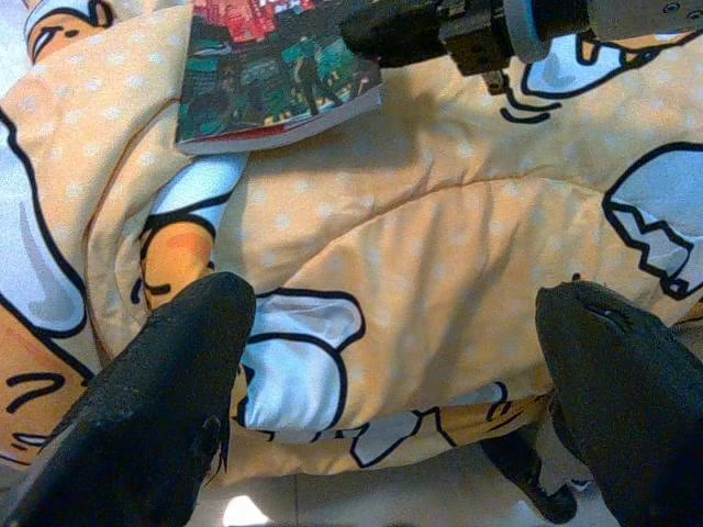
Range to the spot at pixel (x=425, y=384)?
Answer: 34.8 cm
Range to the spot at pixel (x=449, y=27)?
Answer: 21.7 cm
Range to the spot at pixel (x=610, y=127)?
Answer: 30.6 cm
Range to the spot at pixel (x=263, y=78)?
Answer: 29.5 cm
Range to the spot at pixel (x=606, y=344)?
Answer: 7.7 cm
